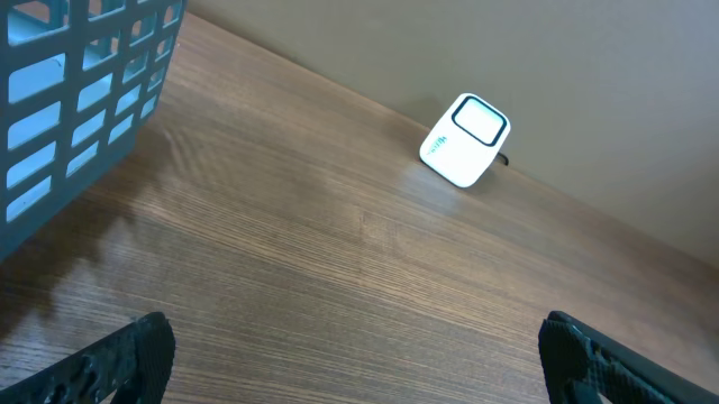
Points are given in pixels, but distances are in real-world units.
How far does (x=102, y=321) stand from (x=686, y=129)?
2.682 ft

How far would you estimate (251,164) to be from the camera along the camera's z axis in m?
0.34

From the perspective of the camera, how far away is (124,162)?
0.911 feet

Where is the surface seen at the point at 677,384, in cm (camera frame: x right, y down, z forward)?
(5.3, 3.0, 6.0)

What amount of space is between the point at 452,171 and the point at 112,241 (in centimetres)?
39.9

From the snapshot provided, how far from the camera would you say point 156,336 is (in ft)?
0.29

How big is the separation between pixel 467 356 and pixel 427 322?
0.04 metres

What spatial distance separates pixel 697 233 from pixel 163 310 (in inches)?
38.47

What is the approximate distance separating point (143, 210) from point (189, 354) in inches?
4.38

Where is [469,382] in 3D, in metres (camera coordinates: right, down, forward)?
(0.084, 0.138, 0.279)

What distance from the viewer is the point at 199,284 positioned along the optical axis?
0.775 feet

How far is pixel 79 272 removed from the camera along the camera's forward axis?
0.21m

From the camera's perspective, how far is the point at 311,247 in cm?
30.4

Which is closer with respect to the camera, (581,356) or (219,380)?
(581,356)

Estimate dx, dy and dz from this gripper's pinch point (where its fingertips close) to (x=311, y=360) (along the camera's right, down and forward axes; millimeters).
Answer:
(-30, 68, 139)

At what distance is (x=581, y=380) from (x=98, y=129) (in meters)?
0.24

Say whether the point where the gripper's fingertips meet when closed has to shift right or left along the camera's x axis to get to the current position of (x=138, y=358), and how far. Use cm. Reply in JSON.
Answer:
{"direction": "left", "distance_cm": 4.9}

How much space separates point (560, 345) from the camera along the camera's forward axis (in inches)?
3.41

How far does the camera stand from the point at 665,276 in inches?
25.01

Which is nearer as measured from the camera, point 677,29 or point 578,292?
point 578,292

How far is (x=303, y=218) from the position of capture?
32.5 centimetres

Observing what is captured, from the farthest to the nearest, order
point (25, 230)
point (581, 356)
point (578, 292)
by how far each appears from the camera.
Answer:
point (578, 292) > point (25, 230) > point (581, 356)

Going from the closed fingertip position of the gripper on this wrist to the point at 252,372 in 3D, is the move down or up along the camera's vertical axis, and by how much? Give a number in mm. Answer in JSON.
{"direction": "down", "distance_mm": 66}

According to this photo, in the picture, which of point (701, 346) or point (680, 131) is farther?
point (680, 131)

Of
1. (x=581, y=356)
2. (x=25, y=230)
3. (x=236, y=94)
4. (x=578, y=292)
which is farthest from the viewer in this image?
(x=578, y=292)

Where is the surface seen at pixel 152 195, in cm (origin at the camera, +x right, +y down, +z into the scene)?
(-15.4, -0.5, 26.8)

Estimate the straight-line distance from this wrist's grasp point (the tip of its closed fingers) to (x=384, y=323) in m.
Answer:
0.20
